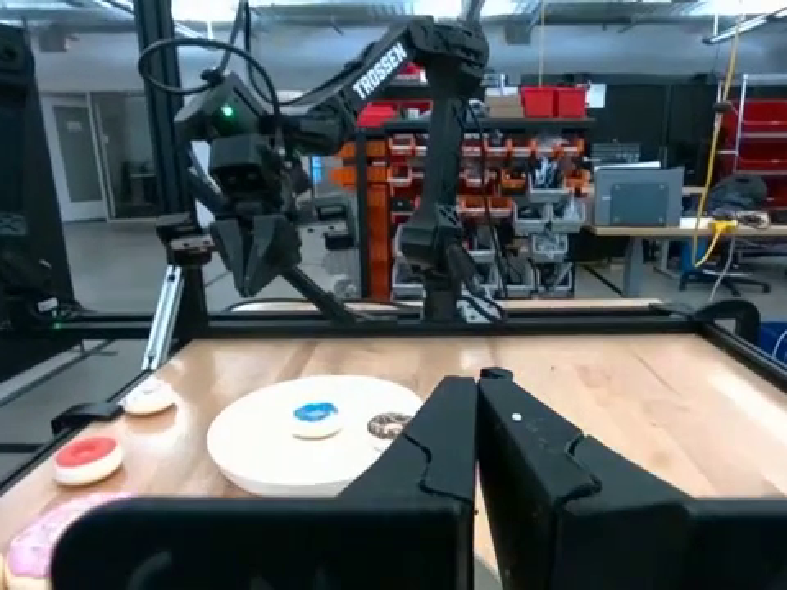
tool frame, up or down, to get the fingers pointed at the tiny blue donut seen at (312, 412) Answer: Down
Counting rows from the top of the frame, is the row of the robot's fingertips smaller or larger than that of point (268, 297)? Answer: Larger
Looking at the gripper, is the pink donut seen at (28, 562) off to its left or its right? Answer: Left
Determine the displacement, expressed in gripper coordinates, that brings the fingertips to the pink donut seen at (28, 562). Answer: Left by 240 mm; down by 196 mm; forward by 136 mm
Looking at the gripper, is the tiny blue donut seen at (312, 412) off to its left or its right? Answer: Left
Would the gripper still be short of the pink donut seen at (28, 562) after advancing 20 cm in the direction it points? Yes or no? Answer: No
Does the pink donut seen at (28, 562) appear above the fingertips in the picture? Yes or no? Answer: No
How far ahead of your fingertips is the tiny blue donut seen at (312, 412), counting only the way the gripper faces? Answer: ~333 mm
